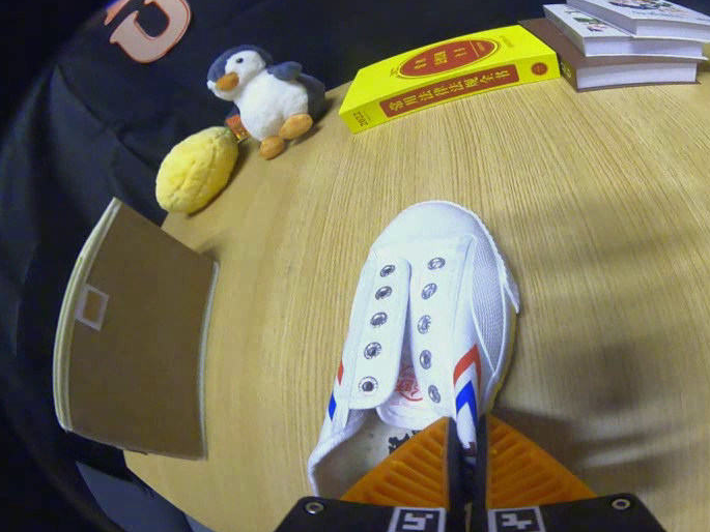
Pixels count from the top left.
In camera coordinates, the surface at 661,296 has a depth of 5.2 inches.
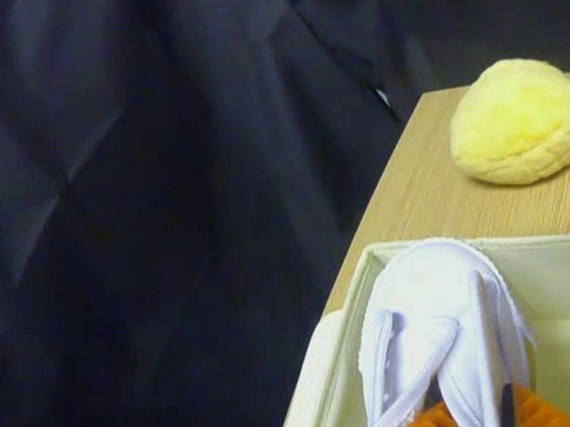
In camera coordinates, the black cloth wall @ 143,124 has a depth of 32.4 inches.
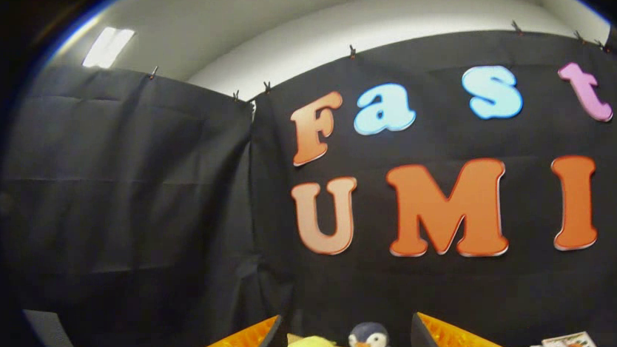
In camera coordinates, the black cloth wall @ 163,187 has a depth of 37.4 inches.
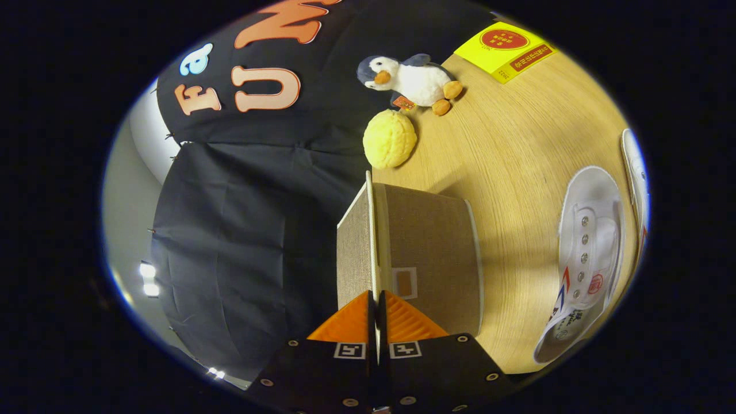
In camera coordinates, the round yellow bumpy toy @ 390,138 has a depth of 15.4 inches.
